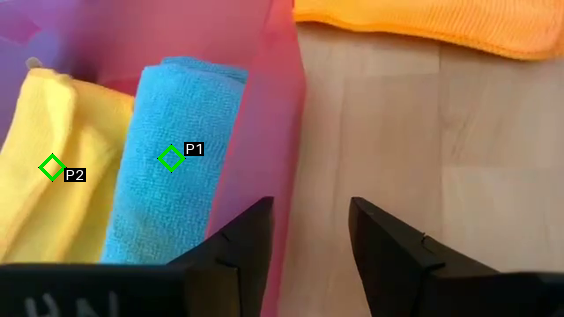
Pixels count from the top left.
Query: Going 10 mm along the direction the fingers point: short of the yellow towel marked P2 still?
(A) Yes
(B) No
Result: (A) Yes
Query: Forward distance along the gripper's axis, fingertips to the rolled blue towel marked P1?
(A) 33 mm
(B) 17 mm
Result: (B) 17 mm
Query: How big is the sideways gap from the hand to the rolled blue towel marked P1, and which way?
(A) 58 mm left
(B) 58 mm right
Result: (A) 58 mm left
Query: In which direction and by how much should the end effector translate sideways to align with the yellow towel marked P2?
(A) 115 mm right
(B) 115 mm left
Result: (B) 115 mm left
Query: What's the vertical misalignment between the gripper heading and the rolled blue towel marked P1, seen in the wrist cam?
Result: 15 mm up.
